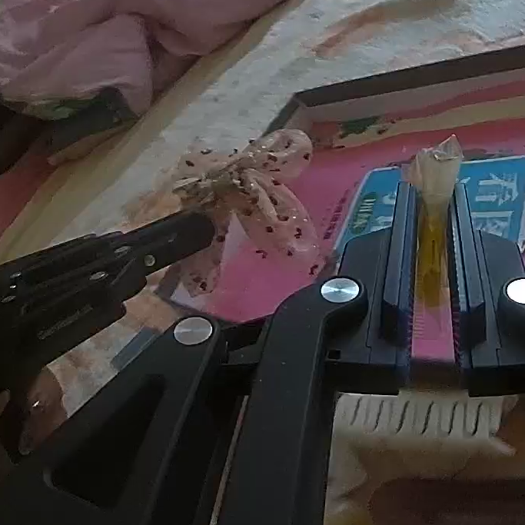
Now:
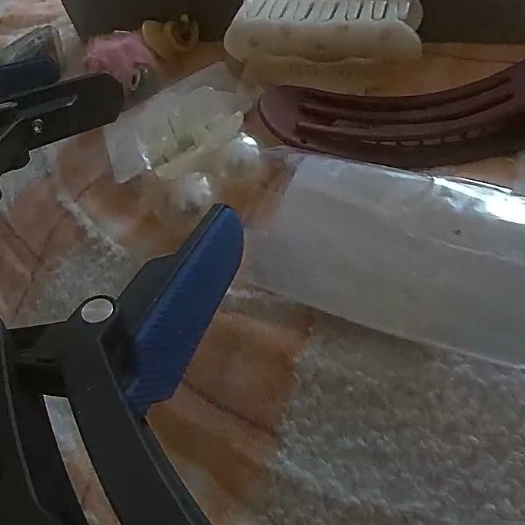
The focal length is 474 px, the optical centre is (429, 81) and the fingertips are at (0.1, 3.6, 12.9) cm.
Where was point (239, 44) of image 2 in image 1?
[342, 445]
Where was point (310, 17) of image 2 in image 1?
[405, 425]
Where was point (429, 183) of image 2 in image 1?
out of view
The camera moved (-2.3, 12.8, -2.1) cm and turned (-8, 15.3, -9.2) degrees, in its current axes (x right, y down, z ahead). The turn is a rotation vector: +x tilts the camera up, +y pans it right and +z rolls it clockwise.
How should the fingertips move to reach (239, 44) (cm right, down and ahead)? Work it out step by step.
Same point in image 1: (342, 445)
Lens distortion: too large to triangulate
Depth ≈ 16.8 cm
Right of the camera ≈ -7.2 cm
Down from the camera ≈ -1.4 cm
From the fingertips = (right, down, depth) − fingertips = (-7.2, -1.4, 16.8) − (0.1, 3.6, 12.9) = (-7.3, -5.0, 3.9) cm
Would closing now pinch that exact spot? no
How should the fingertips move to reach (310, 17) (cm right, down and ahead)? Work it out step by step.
Same point in image 1: (405, 425)
Lens distortion: too large to triangulate
Depth ≈ 17.1 cm
Right of the camera = (x − centre x) × depth ÷ focal length = (310 − 429) × 17.1 ÷ 474 = -4.3 cm
Down from the camera = (y − centre y) × depth ÷ focal length = (17 − 81) × 17.1 ÷ 474 = -2.3 cm
From the fingertips = (right, down, depth) − fingertips = (-4.3, -2.3, 17.1) − (0.1, 3.6, 12.9) = (-4.4, -5.9, 4.2) cm
Would closing now pinch that exact spot? no
